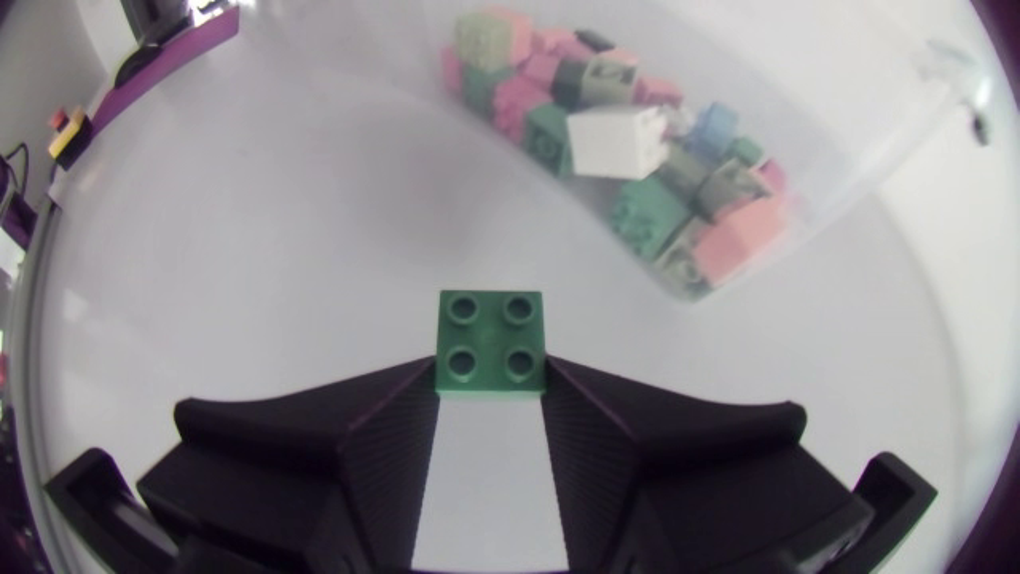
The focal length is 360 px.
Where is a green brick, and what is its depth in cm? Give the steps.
Location: (490, 338)
Edge pixels: (437, 341), (544, 341)
Apparent size = 544 - 437 = 107 px
Physical size ≈ 3.0 cm
Depth = focal length · physical size / apparent size = 360 · 3.0 / 107 = 10.1 cm
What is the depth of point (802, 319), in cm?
16.5
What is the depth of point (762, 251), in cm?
10.7
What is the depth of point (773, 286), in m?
0.175
